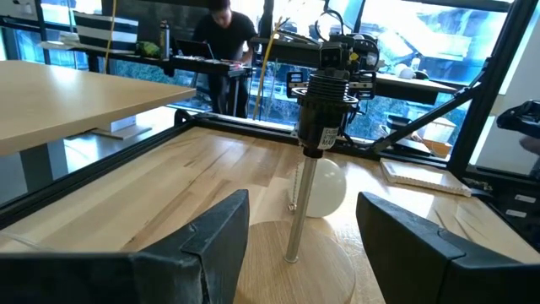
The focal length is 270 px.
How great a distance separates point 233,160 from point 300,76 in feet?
0.796

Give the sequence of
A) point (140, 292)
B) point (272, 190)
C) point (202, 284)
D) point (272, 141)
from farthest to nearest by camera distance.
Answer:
1. point (272, 141)
2. point (272, 190)
3. point (202, 284)
4. point (140, 292)

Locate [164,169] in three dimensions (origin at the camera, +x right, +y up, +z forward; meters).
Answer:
(-0.195, -0.027, 0.493)

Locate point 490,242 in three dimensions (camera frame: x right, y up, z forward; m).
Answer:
(0.333, -0.135, 0.412)

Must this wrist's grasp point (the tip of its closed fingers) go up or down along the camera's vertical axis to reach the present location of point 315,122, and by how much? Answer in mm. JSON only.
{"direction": "up", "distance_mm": 47}

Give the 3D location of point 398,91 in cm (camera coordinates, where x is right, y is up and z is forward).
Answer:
(44.3, 22.0, 95.3)

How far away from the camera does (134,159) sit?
50.8cm

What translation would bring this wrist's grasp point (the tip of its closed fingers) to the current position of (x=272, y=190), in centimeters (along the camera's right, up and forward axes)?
(-0.9, -4.4, 37.0)

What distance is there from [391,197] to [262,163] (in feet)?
0.863

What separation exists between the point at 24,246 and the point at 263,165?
1.268 ft

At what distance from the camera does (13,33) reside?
2703mm

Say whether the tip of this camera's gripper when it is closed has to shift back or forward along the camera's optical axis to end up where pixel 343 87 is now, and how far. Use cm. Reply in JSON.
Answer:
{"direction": "forward", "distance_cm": 12.4}

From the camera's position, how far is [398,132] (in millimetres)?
709

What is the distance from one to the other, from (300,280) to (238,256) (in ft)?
0.702

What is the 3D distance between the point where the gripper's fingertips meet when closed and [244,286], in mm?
183

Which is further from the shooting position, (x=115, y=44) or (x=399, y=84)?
(x=115, y=44)

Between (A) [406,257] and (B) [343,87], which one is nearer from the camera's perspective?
(A) [406,257]

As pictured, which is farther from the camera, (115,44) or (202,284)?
(115,44)

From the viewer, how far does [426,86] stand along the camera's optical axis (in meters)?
0.926

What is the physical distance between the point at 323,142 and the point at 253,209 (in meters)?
0.207

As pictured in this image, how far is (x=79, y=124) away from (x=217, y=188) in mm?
272

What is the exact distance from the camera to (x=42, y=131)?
413 mm

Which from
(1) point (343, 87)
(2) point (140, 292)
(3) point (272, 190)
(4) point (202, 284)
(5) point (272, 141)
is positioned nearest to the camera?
(2) point (140, 292)

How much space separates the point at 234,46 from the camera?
2029 millimetres

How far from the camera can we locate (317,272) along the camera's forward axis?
0.948 ft

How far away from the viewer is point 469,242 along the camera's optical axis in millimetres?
63

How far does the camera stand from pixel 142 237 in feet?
1.062
